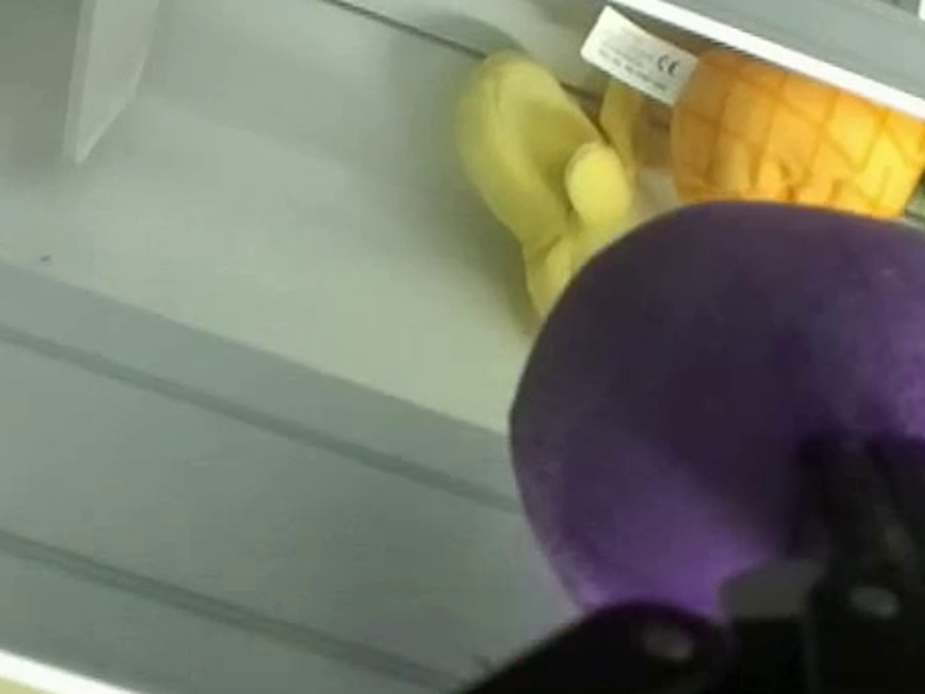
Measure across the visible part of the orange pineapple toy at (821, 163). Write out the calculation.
Real span ≈ 9.6 cm
Edge pixels: (672, 113), (911, 193)
Span in pixels = sqrt((911 - 672)^2 + (193 - 113)^2) = 252 px
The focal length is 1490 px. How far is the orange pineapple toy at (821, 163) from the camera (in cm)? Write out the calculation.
Depth = focal length * real span / span in pixels = 1490 * 9.6 / 252 = 56.8 cm
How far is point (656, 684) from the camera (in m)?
0.115
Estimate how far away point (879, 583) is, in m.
0.129
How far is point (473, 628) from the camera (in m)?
0.262
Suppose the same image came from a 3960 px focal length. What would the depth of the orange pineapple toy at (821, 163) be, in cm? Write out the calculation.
Depth = focal length * real span / span in pixels = 3960 * 9.6 / 252 = 150.9 cm
